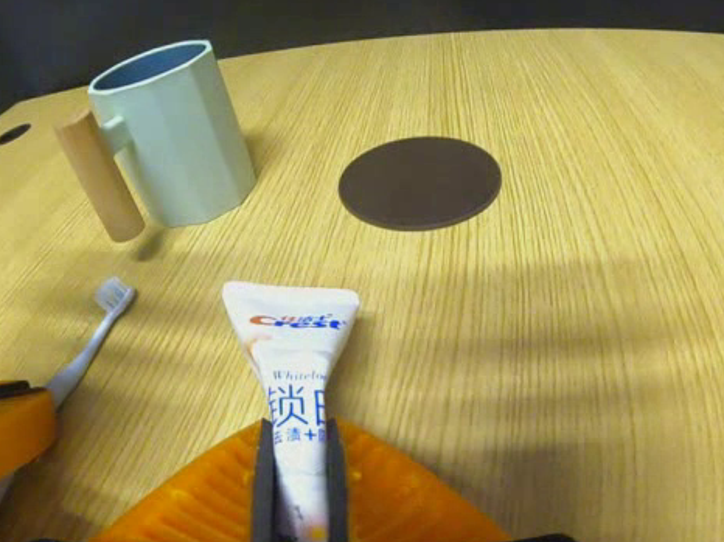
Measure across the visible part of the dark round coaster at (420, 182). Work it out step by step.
Physical size ≈ 9.0 cm
Edge pixels: (339, 184), (501, 184)
Size in the image = 501 - 339 = 162 px
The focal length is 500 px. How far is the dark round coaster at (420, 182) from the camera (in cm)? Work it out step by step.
Depth = focal length × physical size / size in the image = 500 × 9.0 / 162 = 27.8 cm
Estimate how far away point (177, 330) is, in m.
0.222
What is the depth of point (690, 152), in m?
0.222
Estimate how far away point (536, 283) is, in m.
0.189
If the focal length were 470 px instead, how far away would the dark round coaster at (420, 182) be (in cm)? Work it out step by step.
Depth = focal length × physical size / size in the image = 470 × 9.0 / 162 = 26.1 cm
